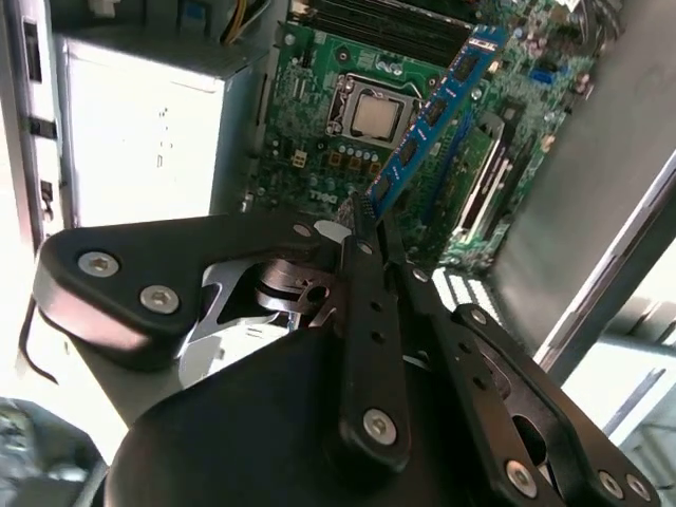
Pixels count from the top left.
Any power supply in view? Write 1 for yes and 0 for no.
1
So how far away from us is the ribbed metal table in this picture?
I can't see the ribbed metal table here.
